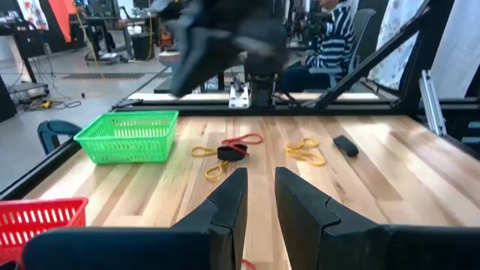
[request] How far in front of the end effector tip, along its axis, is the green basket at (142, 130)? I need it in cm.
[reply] Around 36.8 centimetres.
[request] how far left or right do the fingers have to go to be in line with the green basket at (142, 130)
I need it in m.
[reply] Left by 0.211 metres.
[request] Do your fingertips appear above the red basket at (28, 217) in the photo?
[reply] Yes.
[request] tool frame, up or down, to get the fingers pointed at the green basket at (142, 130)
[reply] Down.
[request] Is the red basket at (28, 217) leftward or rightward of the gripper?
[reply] Left.
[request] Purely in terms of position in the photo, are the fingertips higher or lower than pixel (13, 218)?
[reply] Higher.
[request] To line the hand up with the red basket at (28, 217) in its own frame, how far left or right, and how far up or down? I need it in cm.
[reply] Left by 23.8 centimetres and down by 11.3 centimetres.
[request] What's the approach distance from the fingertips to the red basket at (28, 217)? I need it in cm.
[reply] Around 11.5 centimetres.
